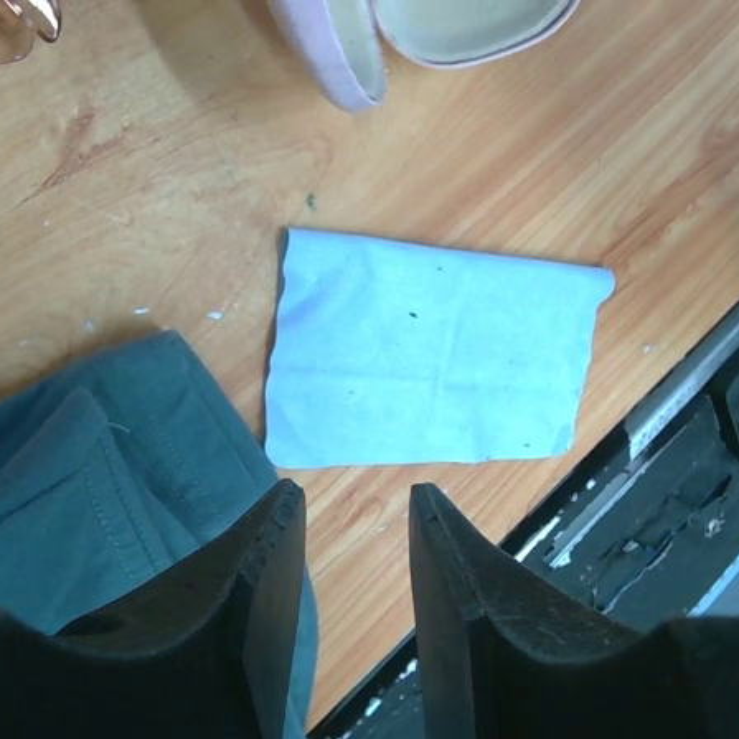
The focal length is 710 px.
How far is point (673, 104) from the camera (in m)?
0.27
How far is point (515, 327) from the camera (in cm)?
25.9
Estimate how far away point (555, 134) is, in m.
0.25
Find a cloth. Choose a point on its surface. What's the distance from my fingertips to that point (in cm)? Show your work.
Where the fingertips would meet: at (352, 492), depth ≈ 14.9 cm
Cloth: at (433, 338), depth ≈ 24.3 cm
Ahead = object depth - fingertip depth = 24.3 - 14.9 = 9.4 cm
Right of the fingertips ≈ 2.7 cm
Down from the fingertips ≈ -4.0 cm
Straight-line distance = √(ahead² + right² + down²) = √(9.4² + 2.7² + (-4.0)²) = 10.6 cm
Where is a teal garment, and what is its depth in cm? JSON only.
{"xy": [20, 503], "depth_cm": 15.4}
